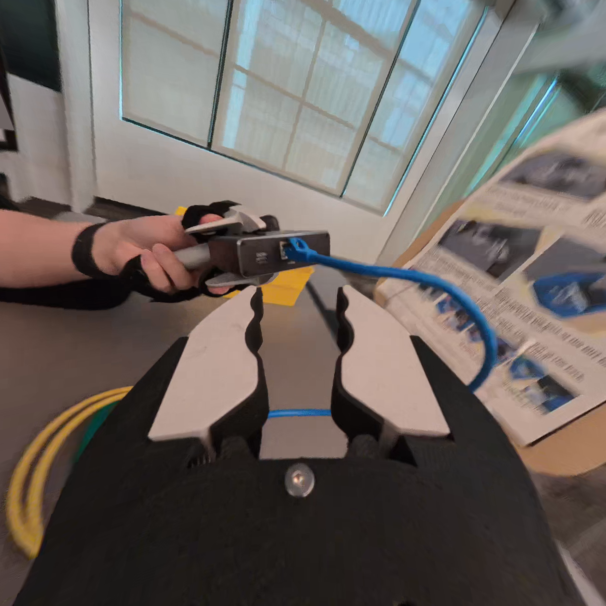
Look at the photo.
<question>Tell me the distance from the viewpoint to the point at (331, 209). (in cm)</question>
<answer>312.3 cm.</answer>
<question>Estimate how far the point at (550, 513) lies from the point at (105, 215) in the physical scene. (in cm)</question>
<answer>360.1 cm.</answer>
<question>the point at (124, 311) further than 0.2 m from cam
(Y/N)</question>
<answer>Y.</answer>
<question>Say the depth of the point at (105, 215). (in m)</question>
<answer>2.228 m.</answer>
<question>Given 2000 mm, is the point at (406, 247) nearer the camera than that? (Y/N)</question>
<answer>N.</answer>
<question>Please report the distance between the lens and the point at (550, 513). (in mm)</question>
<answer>1265 mm.</answer>
